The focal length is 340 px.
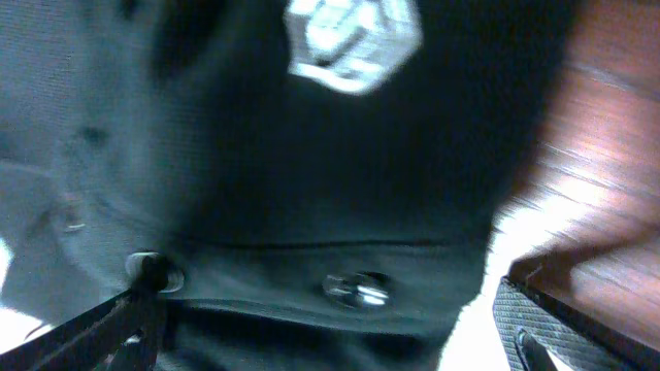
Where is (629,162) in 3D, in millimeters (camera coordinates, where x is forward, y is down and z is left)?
(71, -5, -65)

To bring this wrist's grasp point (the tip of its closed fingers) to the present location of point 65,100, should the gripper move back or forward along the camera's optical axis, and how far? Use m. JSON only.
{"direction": "forward", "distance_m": 0.027}

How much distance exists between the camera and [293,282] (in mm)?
100

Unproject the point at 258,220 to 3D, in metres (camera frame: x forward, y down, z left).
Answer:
(0.095, 0.010, 0.020)

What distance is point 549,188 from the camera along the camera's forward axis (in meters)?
0.082

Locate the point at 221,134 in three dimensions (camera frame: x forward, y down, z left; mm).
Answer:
(90, -13, 28)

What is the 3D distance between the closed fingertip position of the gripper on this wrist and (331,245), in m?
0.017

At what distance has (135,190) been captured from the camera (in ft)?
0.330

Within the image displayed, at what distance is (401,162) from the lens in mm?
84

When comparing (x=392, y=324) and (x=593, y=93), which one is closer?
(x=593, y=93)

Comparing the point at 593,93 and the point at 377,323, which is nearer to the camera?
the point at 593,93

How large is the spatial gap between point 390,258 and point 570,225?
0.045 metres

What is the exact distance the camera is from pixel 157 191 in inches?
3.84

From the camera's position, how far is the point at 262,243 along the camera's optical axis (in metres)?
0.098

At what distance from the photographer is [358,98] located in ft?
0.268

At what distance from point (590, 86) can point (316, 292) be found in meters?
0.085

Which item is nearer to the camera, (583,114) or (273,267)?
(583,114)

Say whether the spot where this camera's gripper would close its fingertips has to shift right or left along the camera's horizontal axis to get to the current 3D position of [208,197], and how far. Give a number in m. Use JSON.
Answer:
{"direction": "left", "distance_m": 0.033}

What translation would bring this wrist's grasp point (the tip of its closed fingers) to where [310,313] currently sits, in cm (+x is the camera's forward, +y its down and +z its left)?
(1.0, 0.6, 0.5)

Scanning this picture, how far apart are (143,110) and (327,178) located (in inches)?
2.26

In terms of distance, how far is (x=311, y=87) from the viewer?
84 millimetres

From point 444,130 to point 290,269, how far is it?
0.058 meters

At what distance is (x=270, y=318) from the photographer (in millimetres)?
113

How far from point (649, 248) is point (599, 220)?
1.1 cm
